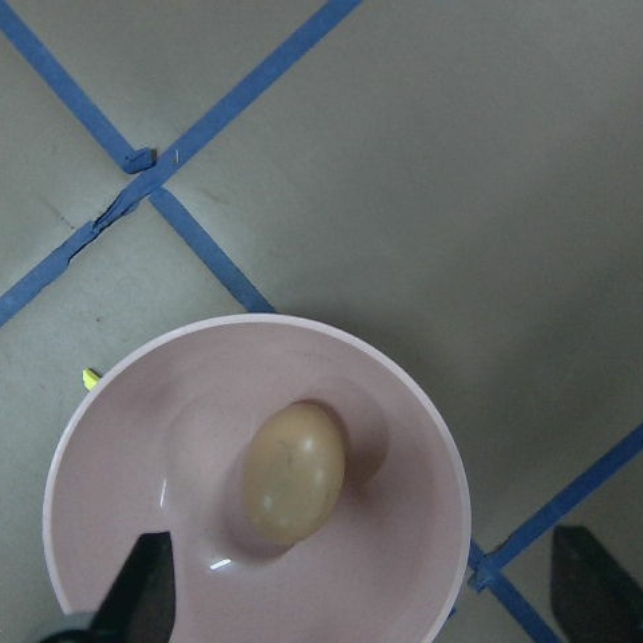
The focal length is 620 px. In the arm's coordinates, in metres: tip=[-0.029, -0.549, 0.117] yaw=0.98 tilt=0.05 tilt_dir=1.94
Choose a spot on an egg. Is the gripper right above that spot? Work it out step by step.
Egg: at (296, 452)
Where the gripper would land: (335, 453)
Gap right in the image ≈ -0.016 m
Gap up in the image ≈ 0.002 m
Image right, in the arm's axes = (cos(yaw), sin(yaw)) = (cos(0.98), sin(0.98)) = (0.557, 0.830)
Image up, in the arm's axes = (-sin(yaw), cos(yaw)) = (-0.830, 0.557)
Move = gap right × image right + gap up × image up = -0.016 × (0.557, 0.830) + 0.002 × (-0.830, 0.557) = (-0.011, -0.012) m
Target = tip + move = (-0.029, -0.549) + (-0.011, -0.012) = (-0.040, -0.561) m
Distance to move = √((-0.011)² + (-0.012)²) = 0.016 m
Lined up (within 0.02 m)? 0.016 < 0.02, so yes
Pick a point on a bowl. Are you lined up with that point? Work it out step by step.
Bowl: at (150, 449)
Where the gripper would land: (335, 453)
Gap right in the image ≈ -0.078 m
Gap up in the image ≈ -0.002 m
Image right, in the arm's axes = (cos(yaw), sin(yaw)) = (cos(0.98), sin(0.98)) = (0.557, 0.830)
Image up, in the arm's axes = (-sin(yaw), cos(yaw)) = (-0.830, 0.557)
Move = gap right × image right + gap up × image up = -0.078 × (0.557, 0.830) + (-0.002) × (-0.830, 0.557) = (-0.042, -0.066) m
Target = tip + move = (-0.029, -0.549) + (-0.042, -0.066) = (-0.071, -0.615) m
Distance to move = √((-0.042)² + (-0.066)²) = 0.078 m
Lined up (within 0.02 m)? 0.078 ≥ 0.02, so no
